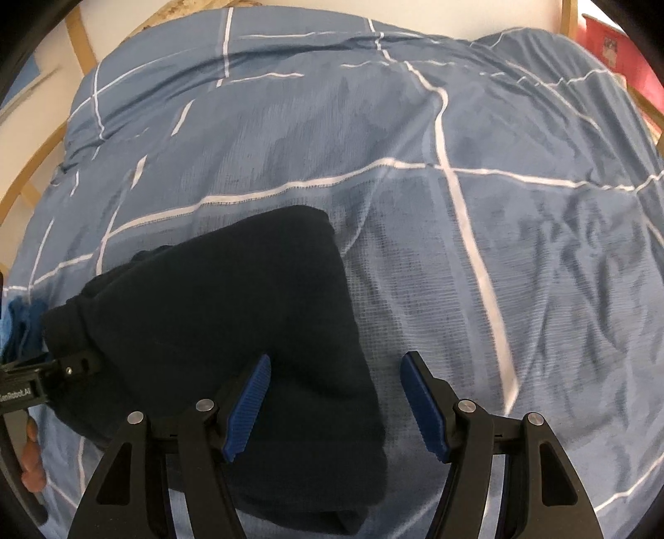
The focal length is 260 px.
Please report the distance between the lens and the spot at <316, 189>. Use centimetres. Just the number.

16.8

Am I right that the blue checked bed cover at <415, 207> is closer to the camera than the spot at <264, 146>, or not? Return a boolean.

True

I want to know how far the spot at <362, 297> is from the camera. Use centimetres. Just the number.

13.9

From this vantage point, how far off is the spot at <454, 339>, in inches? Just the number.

4.8

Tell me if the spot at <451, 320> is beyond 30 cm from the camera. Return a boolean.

False

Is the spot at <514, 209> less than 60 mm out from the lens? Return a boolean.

False

